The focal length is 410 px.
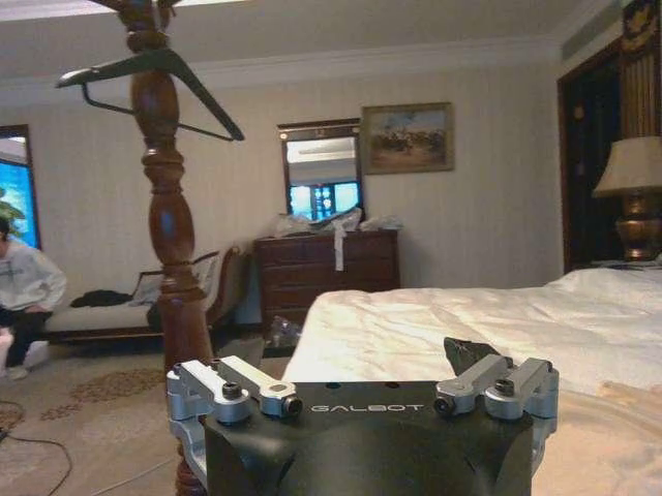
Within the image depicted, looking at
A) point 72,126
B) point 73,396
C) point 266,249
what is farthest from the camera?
point 72,126

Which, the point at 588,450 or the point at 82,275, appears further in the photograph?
the point at 82,275

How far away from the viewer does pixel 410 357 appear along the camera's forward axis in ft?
2.962

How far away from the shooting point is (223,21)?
3.017 metres

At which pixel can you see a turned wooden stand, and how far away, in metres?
(170, 238), 0.746 metres

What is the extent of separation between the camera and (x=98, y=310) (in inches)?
126.79

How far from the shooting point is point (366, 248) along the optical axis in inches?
130.59

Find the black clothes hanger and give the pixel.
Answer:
(159, 61)

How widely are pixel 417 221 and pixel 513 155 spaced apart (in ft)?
3.520

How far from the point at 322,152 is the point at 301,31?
997mm

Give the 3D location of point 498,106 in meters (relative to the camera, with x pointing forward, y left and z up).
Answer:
(3.714, -1.533, 1.353)

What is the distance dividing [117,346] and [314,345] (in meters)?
3.198

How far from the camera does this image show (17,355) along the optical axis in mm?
3028

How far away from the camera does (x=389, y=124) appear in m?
3.733

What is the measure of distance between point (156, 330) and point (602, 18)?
160.56 inches

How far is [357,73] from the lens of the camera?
372.5cm

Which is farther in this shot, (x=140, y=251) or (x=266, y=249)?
(x=140, y=251)

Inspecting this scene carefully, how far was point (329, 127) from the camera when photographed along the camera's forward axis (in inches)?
146.23

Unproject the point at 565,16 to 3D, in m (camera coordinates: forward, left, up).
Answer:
(3.306, -1.924, 1.958)
